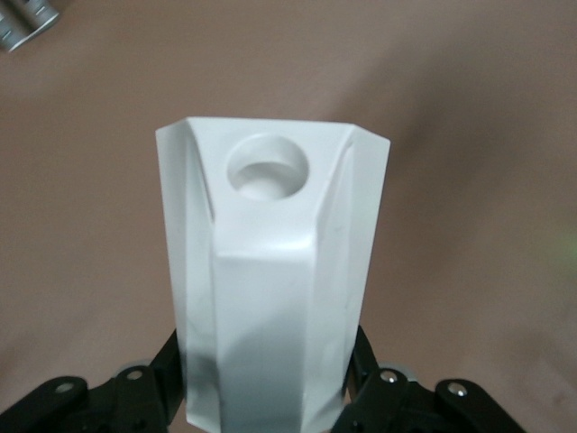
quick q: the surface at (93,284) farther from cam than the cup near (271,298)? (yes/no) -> yes
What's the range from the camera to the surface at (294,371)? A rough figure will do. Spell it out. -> twelve centimetres
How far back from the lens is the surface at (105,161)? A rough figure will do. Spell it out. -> fifty centimetres
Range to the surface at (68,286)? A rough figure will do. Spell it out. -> forty-eight centimetres
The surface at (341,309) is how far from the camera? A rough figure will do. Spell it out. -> thirteen centimetres
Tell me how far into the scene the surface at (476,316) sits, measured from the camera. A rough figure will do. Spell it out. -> fifty-eight centimetres
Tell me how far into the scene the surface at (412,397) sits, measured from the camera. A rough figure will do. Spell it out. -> eleven centimetres
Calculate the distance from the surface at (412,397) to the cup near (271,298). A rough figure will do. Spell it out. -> five centimetres
